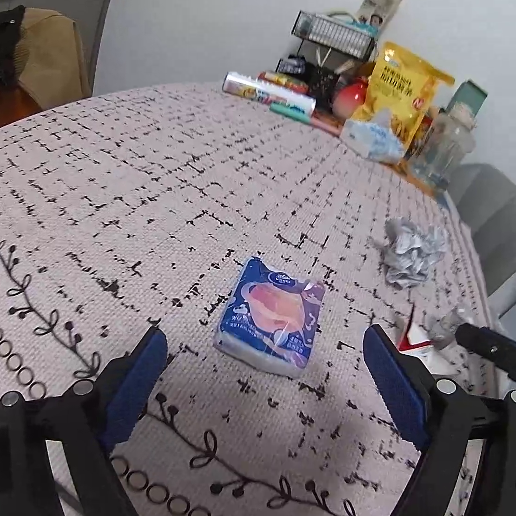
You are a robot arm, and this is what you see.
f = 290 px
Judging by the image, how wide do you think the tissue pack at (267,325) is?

roughly 5.4 centimetres

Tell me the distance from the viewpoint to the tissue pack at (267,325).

roughly 15.4 centimetres

